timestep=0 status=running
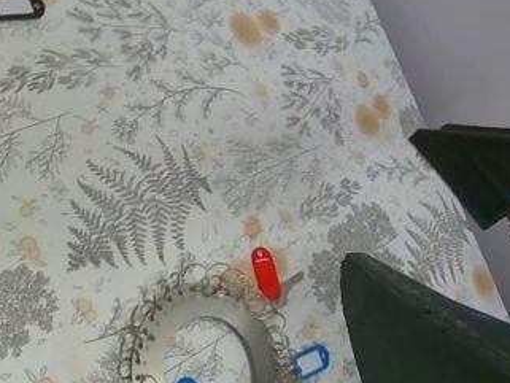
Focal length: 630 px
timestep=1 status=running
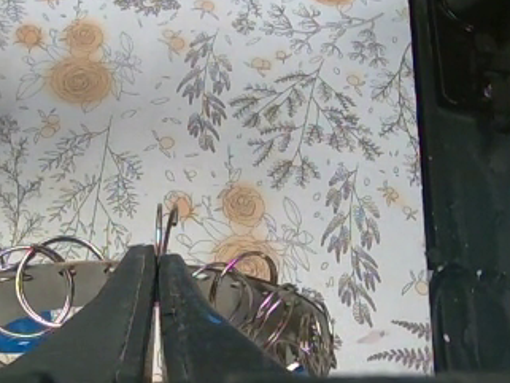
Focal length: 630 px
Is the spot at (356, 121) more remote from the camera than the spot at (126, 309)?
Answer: yes
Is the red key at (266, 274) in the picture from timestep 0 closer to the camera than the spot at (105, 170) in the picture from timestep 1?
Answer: no
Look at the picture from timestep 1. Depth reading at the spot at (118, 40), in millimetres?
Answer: 441 millimeters
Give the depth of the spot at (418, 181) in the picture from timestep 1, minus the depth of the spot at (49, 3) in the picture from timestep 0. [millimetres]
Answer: -67 millimeters
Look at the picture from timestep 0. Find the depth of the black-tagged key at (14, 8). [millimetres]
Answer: 464 millimeters
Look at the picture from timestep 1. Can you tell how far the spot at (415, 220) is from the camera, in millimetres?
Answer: 408 millimeters
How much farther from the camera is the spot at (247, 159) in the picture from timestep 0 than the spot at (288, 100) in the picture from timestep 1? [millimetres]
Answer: 143 millimeters
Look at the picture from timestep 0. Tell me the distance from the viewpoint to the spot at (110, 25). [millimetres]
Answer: 526 millimeters
